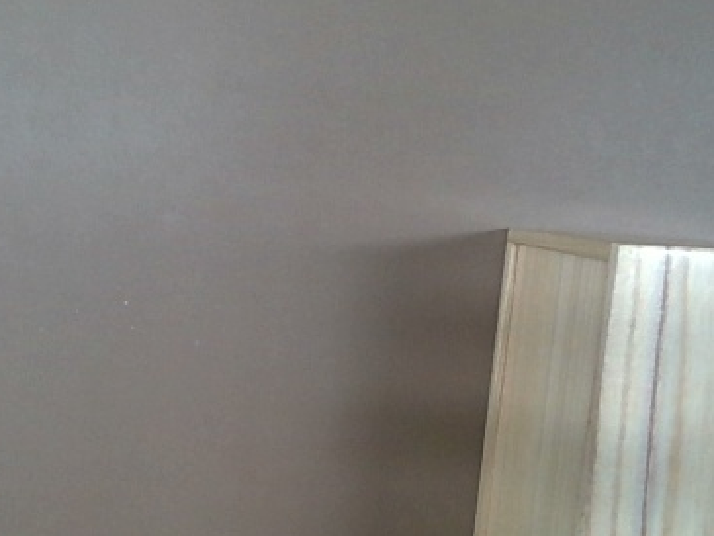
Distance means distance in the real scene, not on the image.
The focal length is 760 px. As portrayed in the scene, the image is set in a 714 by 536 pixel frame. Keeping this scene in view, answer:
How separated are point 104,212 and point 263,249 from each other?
132 mm

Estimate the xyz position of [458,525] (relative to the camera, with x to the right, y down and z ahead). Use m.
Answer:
(0.088, 0.224, 0.655)

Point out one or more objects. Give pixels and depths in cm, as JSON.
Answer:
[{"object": "box", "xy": [699, 486], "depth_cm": 44.2}]

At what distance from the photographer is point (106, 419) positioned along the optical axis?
0.619m

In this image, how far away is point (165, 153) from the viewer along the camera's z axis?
23.88 inches

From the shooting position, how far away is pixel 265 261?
0.621 metres

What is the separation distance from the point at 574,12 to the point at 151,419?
0.476 m

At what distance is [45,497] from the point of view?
62.0 centimetres

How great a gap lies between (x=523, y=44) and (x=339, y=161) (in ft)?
0.565

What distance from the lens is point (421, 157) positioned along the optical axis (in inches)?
24.63

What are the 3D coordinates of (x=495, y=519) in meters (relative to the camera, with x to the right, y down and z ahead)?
(0.111, 0.203, 0.610)

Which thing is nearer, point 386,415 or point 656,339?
point 656,339

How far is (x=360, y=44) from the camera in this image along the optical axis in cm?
61.4

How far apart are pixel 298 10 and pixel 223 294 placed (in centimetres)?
23.3

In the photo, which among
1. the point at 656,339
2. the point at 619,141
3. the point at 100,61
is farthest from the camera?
the point at 619,141

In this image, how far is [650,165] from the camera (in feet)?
2.110

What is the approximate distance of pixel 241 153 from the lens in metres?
0.612

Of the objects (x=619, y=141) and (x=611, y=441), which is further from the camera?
(x=619, y=141)
